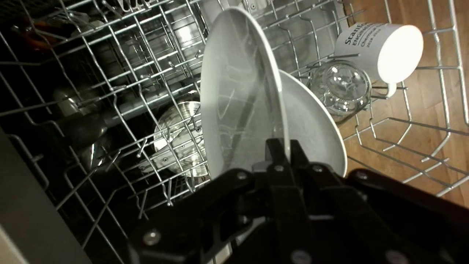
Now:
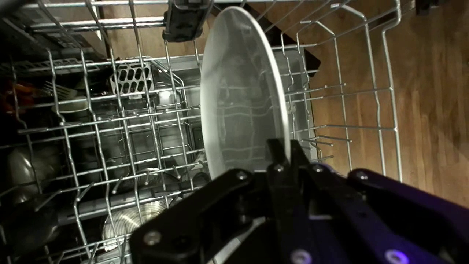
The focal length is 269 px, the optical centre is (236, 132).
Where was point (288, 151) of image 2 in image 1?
on the gripper
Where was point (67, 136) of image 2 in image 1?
[87, 44]
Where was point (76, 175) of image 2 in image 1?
[108, 81]
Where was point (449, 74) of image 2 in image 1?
out of view
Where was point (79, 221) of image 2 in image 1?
[123, 119]
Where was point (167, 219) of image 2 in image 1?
on the gripper
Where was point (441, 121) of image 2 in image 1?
out of view
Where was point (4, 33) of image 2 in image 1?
out of view
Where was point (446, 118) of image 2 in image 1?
out of view
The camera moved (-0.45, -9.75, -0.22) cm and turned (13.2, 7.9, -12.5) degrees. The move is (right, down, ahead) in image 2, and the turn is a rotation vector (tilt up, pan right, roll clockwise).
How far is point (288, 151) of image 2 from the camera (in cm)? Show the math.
Same point in image 1: it moves with the camera, so can't triangulate
Depth by eye ≈ 14.9 cm
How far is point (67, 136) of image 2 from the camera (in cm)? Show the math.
Same point in image 1: (87, 44)
Lens distortion: small
Corrected for the turn = (87, 44) rotated by (-13.2, -7.9, 12.5) degrees = (63, 70)
Disparity in y = 70 - 136 = -66 px
Pixels from centre = 70 - 132 = -62 px
Depth = (focal length · move down - pixels from centre · move ahead) / disparity = (269 · (-9.75) - (-62) · (-0.22)) / (-66) = (-2622.75 - 13.64) / (-66) = -2636.39 / (-66) = 39.9 cm
